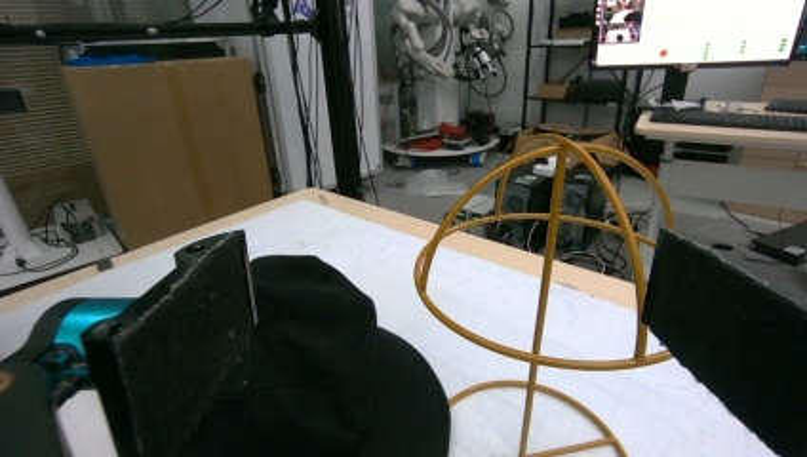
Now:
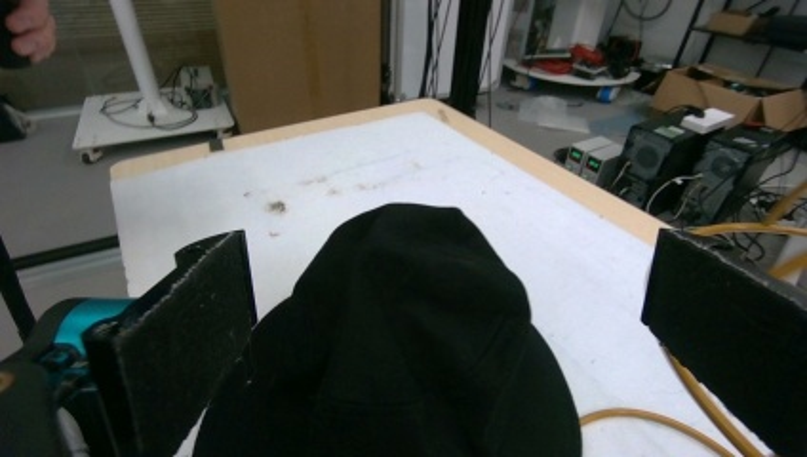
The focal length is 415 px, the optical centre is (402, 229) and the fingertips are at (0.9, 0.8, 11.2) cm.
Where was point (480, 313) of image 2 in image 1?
[335, 322]
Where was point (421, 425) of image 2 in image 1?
[297, 407]
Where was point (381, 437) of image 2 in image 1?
[266, 421]
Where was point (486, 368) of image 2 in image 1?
[343, 359]
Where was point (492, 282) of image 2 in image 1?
[340, 299]
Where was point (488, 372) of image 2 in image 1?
[345, 361]
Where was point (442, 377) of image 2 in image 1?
[311, 371]
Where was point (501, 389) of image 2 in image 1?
[357, 371]
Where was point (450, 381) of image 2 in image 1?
[317, 373]
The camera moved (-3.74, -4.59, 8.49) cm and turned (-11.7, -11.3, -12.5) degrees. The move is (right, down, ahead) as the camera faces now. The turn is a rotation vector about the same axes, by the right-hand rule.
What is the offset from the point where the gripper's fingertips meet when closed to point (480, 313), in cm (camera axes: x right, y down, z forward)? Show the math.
Match in image 1: (335, 322)
Lens distortion: small
With the camera's turn undone = (335, 322) rotated by (11.7, 11.3, 12.5) degrees = (409, 228)
Parallax in y = 228 − 313 = -85 px
Pixels from centre = 228 − 229 = -1 px
Depth = (focal length × move down − pixels from centre × move ahead) ÷ parallax = (415 × (-4.59) − (-1) × 8.49) ÷ (-85) = (-1904.85 − (-8.49)) ÷ (-85) = -1896.36 ÷ (-85) = 22.3 cm
Right of the camera = (x − centre x) × depth ÷ focal length = (480 − 402) × 22.3 ÷ 415 = 4.2 cm
Down from the camera = (y − centre y) × depth ÷ focal length = (313 − 229) × 22.3 ÷ 415 = 4.5 cm
Offset = (right, down, depth) − fingertips = (4.2, 4.5, 22.3) − (0.9, 0.8, 11.2) = (3.3, 3.7, 11.1) cm
Between the fingers? no
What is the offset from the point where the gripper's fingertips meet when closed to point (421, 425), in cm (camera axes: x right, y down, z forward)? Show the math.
Match in image 1: (297, 407)
Lens distortion: small
With the camera's turn undone = (297, 407) rotated by (11.7, 11.3, 12.5) degrees = (360, 294)
Parallax in y = 294 − 425 = -131 px
Pixels from centre = 294 − 229 = 65 px
Depth = (focal length × move down − pixels from centre × move ahead) ÷ parallax = (415 × (-4.59) − 65 × 8.49) ÷ (-131) = (-1904.85 − 551.85) ÷ (-131) = -2456.7 ÷ (-131) = 18.8 cm
Right of the camera = (x − centre x) × depth ÷ focal length = (421 − 402) × 18.8 ÷ 415 = 0.9 cm
Down from the camera = (y − centre y) × depth ÷ focal length = (425 − 229) × 18.8 ÷ 415 = 8.9 cm
Offset = (right, down, depth) − fingertips = (0.9, 8.9, 18.8) − (0.9, 0.8, 11.2) = (0.0, 8.1, 7.6) cm
Between the fingers? no
